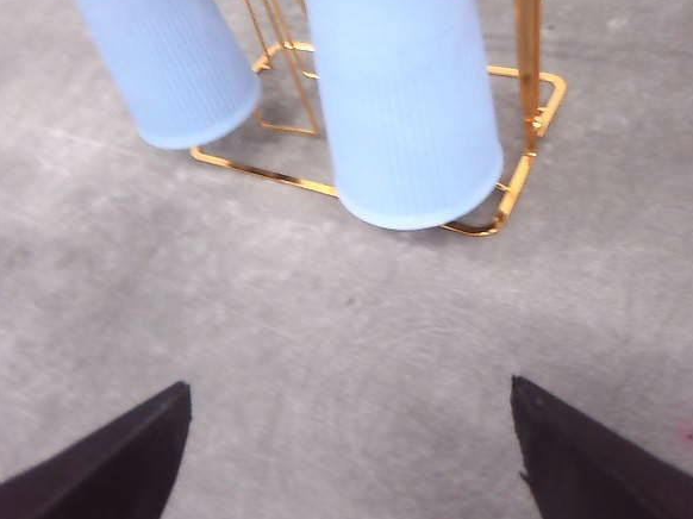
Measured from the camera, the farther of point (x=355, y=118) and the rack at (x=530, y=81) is the rack at (x=530, y=81).
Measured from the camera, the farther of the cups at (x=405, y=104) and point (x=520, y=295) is point (x=520, y=295).
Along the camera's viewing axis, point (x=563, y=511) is 9.8 centimetres out.
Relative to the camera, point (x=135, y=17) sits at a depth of 27.2 centimetres.
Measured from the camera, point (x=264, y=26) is 45.8 centimetres away.
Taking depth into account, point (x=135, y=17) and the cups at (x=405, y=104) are 15.4 centimetres apart.
